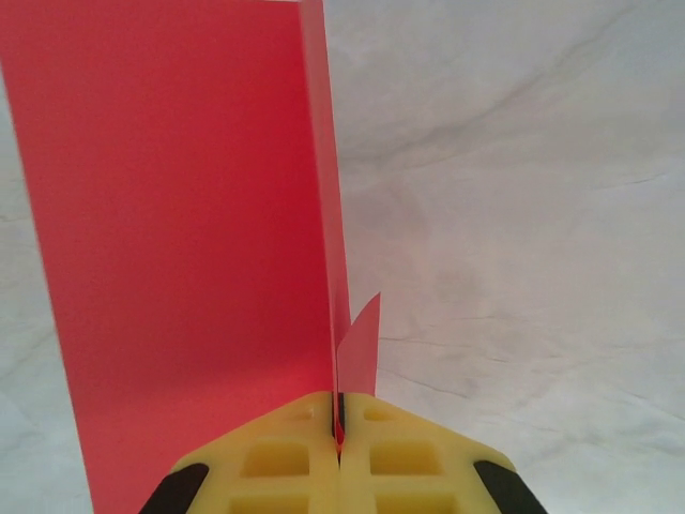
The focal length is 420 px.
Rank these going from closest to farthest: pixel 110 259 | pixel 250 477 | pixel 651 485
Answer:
pixel 250 477, pixel 110 259, pixel 651 485

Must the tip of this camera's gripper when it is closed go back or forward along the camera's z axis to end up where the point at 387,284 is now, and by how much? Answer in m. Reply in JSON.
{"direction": "forward", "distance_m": 0.147}

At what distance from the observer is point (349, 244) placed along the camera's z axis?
0.246 meters

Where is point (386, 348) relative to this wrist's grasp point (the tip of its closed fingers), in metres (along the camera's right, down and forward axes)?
(0.028, 0.016, 0.144)

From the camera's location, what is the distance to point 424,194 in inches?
9.36

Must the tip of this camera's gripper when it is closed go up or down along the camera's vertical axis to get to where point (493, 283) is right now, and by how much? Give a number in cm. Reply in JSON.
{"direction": "up", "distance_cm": 2.2}

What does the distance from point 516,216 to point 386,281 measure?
0.256 ft

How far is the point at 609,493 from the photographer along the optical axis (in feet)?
0.672

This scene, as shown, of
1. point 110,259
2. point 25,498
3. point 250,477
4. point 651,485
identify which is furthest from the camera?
point 25,498

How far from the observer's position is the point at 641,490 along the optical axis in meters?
0.202

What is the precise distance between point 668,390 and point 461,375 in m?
0.097

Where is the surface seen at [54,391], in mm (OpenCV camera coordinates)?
(-200, 94, 294)

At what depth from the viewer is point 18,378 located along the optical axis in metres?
0.303

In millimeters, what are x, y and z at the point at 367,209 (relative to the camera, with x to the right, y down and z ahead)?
(18, -29, 245)

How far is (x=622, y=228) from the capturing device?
0.211 meters

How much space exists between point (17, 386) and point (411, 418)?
34.0cm

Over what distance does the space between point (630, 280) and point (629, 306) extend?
13 millimetres

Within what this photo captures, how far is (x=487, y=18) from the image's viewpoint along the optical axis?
0.235 m

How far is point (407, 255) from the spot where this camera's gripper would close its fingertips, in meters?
0.155

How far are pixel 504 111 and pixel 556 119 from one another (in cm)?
2.7

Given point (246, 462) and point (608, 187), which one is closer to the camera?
point (246, 462)

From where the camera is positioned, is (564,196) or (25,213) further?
(25,213)

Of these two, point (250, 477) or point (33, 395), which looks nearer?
point (250, 477)

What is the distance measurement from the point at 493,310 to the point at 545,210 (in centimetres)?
5.9

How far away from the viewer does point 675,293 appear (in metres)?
0.204

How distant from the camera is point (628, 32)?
216 mm

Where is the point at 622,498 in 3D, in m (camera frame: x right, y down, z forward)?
(0.140, 0.117, 0.203)
